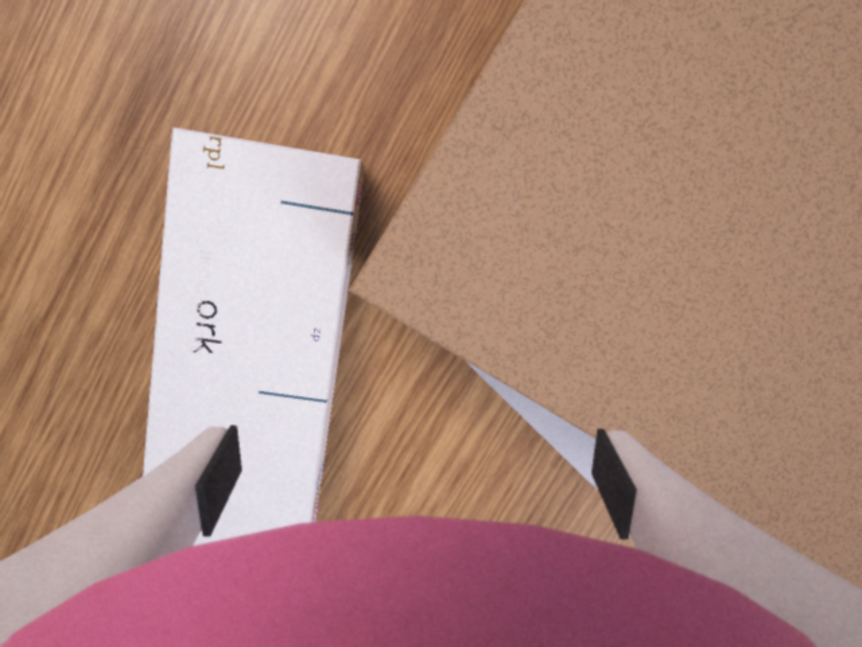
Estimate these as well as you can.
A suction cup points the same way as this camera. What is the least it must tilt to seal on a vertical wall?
79 deg
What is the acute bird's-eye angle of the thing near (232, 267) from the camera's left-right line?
81 deg
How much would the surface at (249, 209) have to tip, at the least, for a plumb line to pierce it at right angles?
0 deg
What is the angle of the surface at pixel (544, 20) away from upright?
90 deg
